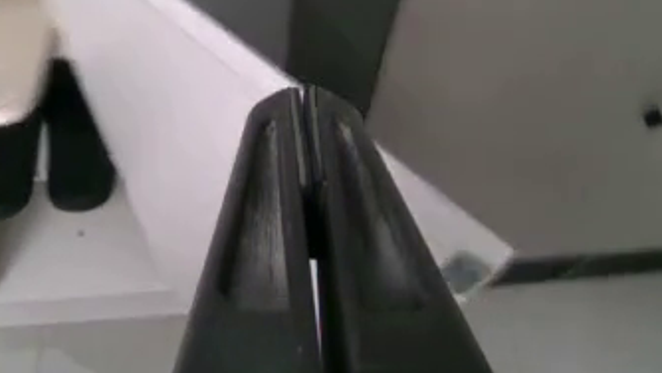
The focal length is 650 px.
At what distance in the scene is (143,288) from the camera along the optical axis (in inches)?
34.68

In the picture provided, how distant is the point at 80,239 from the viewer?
901 millimetres

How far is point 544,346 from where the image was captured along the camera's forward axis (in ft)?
3.531

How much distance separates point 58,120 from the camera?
71.6 cm

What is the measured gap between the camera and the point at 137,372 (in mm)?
977

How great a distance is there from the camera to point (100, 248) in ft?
2.948

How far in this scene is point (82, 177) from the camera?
2.311 feet

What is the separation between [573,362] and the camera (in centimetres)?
107.2

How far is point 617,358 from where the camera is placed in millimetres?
1084
